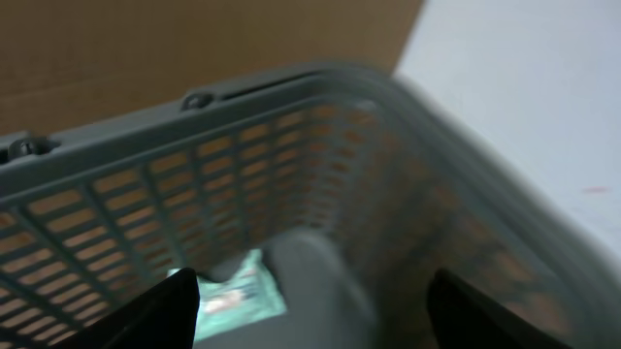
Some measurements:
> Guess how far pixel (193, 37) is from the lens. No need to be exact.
It's about 295 mm away.
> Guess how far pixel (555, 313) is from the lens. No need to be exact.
It's about 211 mm away.
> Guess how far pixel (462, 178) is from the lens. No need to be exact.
It's about 243 mm away.
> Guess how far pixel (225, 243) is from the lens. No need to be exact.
It's about 367 mm away.
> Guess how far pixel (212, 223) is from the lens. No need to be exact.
It's about 319 mm away.
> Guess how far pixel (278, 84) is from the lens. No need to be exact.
It's about 240 mm away.
